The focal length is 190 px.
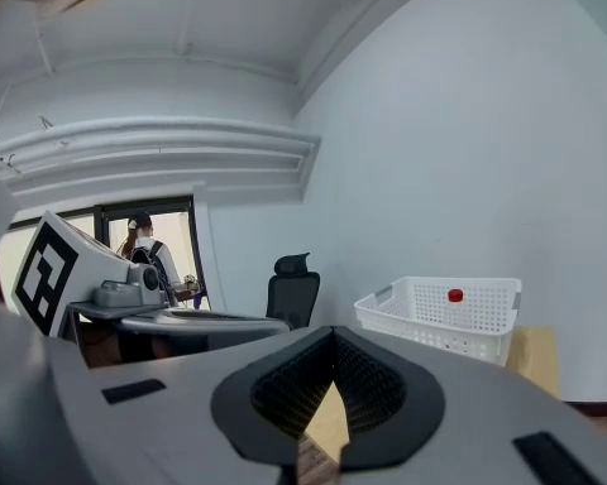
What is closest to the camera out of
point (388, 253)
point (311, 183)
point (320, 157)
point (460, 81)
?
point (460, 81)

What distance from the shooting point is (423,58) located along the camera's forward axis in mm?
657

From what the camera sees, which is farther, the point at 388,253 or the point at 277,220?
the point at 277,220

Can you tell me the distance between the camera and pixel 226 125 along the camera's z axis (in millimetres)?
1170

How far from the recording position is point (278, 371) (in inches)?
2.75

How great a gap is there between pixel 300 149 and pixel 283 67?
1213mm

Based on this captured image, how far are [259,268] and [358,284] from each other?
2.863ft

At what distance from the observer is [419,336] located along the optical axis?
0.311 m

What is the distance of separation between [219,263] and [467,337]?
166.0 centimetres

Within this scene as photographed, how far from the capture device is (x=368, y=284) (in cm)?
133.8

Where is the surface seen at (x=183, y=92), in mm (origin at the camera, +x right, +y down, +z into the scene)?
(-1174, -1345, 1391)

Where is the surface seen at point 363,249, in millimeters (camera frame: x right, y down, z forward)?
(427, 54, 1324)

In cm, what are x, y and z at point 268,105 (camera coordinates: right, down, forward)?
(-41.7, -144.0, 177.3)

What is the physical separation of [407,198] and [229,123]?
1267mm

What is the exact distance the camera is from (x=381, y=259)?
120.0 centimetres

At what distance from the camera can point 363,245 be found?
132.3 centimetres

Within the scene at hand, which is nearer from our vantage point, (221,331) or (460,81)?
(221,331)

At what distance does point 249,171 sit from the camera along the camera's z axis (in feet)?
5.675

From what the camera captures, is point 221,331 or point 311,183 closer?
point 221,331

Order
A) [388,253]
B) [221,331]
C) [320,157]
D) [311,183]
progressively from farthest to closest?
[311,183] → [320,157] → [388,253] → [221,331]

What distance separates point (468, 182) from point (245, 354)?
102.2 cm

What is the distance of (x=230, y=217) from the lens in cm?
164.6

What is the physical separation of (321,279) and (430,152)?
4.729ft
